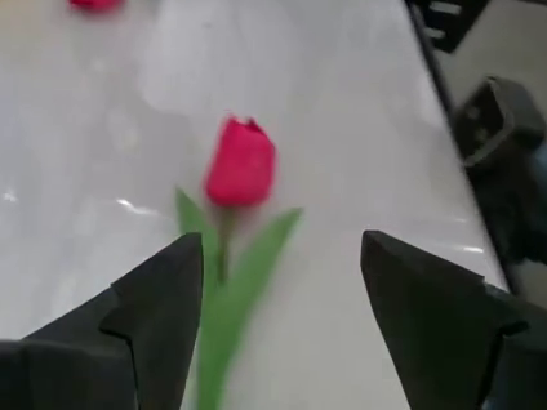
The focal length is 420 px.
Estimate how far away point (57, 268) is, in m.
0.190
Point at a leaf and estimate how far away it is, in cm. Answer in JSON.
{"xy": [227, 312], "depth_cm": 18.6}
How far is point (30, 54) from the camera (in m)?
0.268
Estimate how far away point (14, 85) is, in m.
0.250
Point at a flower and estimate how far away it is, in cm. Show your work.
Location: (241, 172)
Edge pixels: (231, 207), (257, 125)
Apparent size = √((257 − 231)² + (207 − 125)²) = 86 px
True size ≈ 4.2 cm
Depth = focal length × true size / apparent size = 420 × 4.2 / 86 = 20.5 cm
